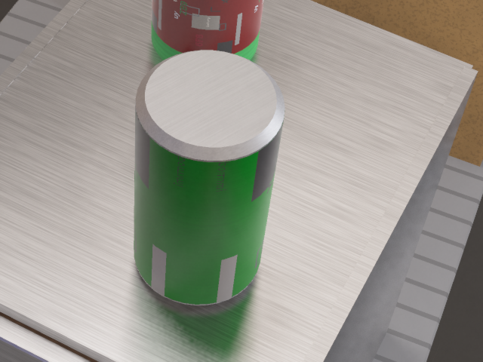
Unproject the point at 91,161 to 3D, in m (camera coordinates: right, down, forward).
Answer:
(-0.083, -0.011, 0.620)

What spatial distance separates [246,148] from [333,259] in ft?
0.445

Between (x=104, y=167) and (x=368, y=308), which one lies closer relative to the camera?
(x=104, y=167)

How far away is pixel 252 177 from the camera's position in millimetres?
493

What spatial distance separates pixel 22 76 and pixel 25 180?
78 millimetres

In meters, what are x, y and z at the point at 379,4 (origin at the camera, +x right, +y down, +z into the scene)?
(0.118, -0.151, 0.963)

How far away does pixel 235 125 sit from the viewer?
48.2cm

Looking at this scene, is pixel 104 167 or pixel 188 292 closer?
pixel 188 292

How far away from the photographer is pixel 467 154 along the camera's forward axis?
3.447 ft

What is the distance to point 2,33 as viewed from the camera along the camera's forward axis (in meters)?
1.114

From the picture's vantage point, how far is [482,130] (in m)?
1.021

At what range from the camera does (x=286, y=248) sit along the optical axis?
594 millimetres

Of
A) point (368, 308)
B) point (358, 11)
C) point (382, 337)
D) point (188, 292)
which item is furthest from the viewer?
point (358, 11)

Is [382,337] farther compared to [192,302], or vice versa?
[382,337]

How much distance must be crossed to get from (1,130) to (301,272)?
188 mm

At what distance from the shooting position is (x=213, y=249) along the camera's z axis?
20.68 inches

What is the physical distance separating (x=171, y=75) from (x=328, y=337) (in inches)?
6.26

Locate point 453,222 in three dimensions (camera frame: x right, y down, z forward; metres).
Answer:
(0.191, 0.038, 1.011)

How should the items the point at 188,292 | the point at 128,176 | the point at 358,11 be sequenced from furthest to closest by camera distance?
the point at 358,11
the point at 128,176
the point at 188,292

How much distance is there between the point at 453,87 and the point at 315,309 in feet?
0.611

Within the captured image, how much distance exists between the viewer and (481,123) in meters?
1.015

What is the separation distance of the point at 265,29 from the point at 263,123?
224 millimetres

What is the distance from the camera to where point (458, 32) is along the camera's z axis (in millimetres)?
951
